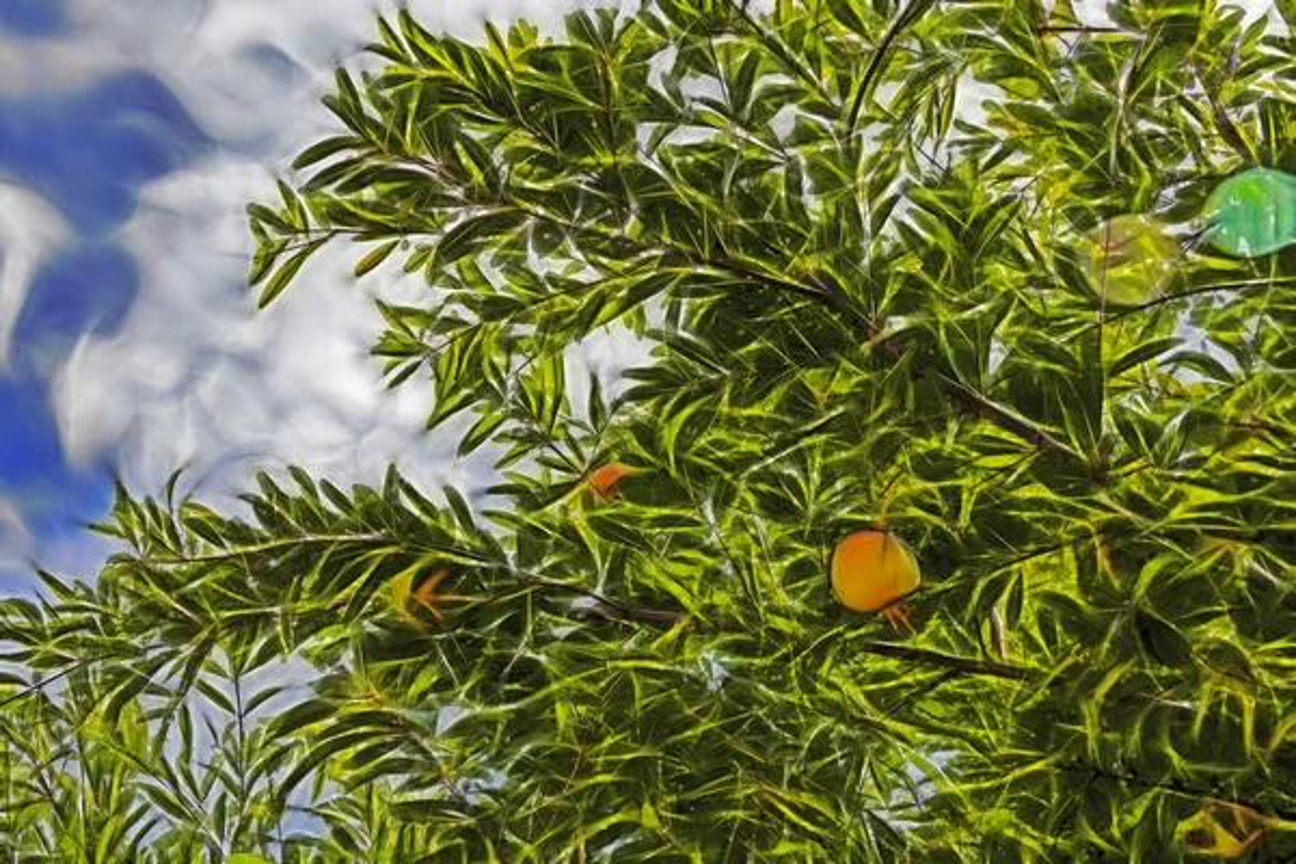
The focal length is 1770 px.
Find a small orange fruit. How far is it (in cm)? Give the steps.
Position in the image: (875, 573)
Edges: (843, 541), (908, 625)
Size in pixels = √((908 − 843)² + (625 − 541)²) = 106 px
Actual size ≈ 6.9 cm
Distance = focal length × actual size ÷ size in pixels = 1770 × 6.9 ÷ 106 = 115.2 cm
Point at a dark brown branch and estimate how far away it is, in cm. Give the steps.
Position in the image: (856, 642)
Edges: (562, 586), (1029, 672)
Size in pixels = √((1029 − 562)² + (672 − 586)²) = 475 px
Actual size ≈ 32.3 cm
Distance = focal length × actual size ÷ size in pixels = 1770 × 32.3 ÷ 475 = 120.4 cm
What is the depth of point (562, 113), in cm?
125.2
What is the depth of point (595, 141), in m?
1.25
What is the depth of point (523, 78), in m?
1.27
